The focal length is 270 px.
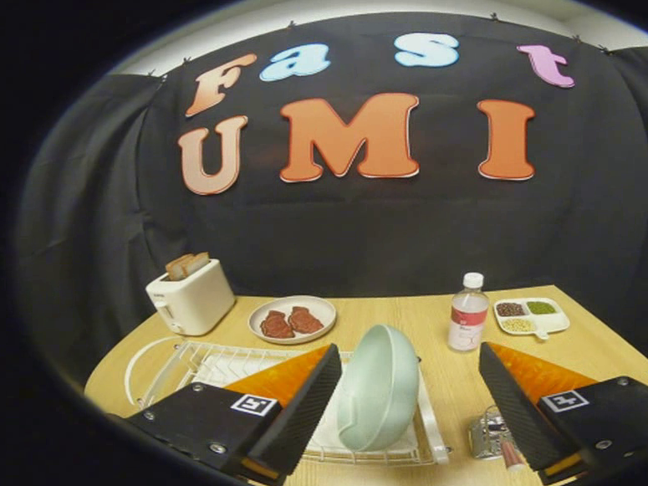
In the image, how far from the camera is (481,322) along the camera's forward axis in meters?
0.368

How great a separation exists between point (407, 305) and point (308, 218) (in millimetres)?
361

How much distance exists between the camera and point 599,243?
0.488 metres

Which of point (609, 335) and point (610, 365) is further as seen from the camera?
point (609, 335)

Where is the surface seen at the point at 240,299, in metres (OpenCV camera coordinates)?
(-0.260, 0.188, 0.789)

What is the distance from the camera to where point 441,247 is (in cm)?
64.4

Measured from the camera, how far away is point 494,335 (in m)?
0.436

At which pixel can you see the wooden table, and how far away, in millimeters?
(437, 336), 486 millimeters

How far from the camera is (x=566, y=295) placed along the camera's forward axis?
1.680ft

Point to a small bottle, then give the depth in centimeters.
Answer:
(467, 311), 36.7 centimeters

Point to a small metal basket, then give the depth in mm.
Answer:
(487, 435), 184 mm

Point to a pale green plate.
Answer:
(376, 386)

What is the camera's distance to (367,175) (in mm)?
638

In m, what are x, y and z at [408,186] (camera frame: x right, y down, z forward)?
(0.196, -0.157, 0.622)

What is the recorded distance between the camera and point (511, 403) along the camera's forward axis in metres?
0.069

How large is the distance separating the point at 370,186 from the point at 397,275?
0.904 ft

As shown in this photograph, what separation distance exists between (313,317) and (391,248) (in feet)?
0.903

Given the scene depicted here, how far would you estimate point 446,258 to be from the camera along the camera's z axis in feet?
2.122

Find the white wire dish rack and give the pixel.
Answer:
(211, 360)

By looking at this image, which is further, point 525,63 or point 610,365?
point 525,63

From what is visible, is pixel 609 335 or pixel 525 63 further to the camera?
pixel 525 63

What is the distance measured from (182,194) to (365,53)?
2.316 feet
